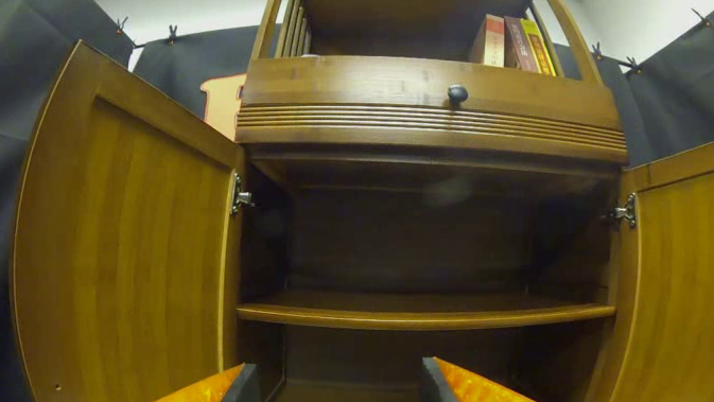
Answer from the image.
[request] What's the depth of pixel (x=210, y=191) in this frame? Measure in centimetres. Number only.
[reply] 35.5
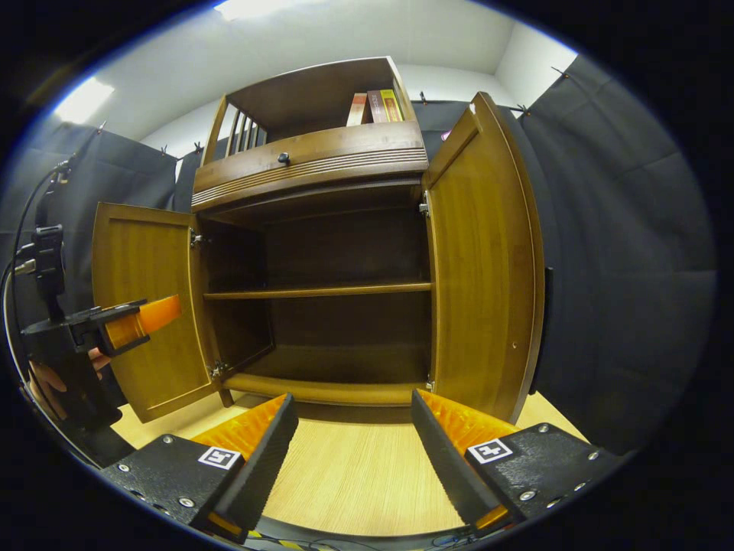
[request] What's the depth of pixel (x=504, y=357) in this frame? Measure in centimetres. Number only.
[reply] 19.1
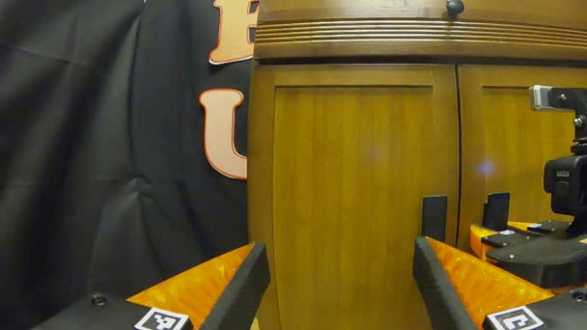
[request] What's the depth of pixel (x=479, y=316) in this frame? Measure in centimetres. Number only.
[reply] 7.9
